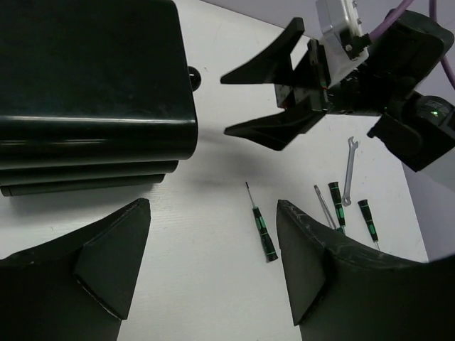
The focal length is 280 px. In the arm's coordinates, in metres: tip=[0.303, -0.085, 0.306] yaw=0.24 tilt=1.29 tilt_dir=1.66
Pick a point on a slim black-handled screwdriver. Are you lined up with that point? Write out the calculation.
Slim black-handled screwdriver: pixel (267, 244)
Going straight down, the gripper lands at: (120, 249)
Error right in the picture ~ 0.244 m
Error up in the picture ~ 0.022 m
Picture right, in the arm's axes = (cos(yaw), sin(yaw)) = (cos(0.24), sin(0.24)) = (0.971, 0.238)
Picture up, in the arm's axes = (-sin(yaw), cos(yaw)) = (-0.238, 0.971)
Move = error right * picture right + error up * picture up = 0.244 * (0.971, 0.238) + 0.022 * (-0.238, 0.971) = (0.232, 0.079) m
Target = tip + move = (0.303, -0.085) + (0.232, 0.079) = (0.535, -0.006) m
Length of the move = sqrt(0.232**2 + 0.079**2) = 0.245 m
Lined up (within 0.02 m)? 0.245 >= 0.02, so no
